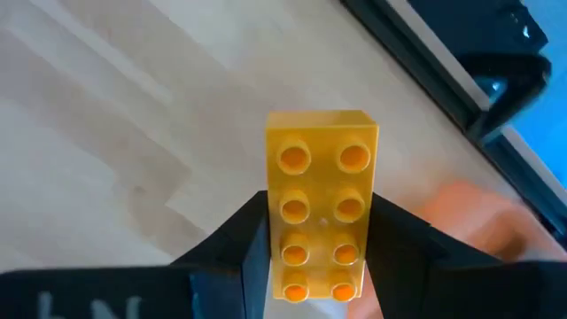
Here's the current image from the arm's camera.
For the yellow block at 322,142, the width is three centimetres.
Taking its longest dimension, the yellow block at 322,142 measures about six centimetres.
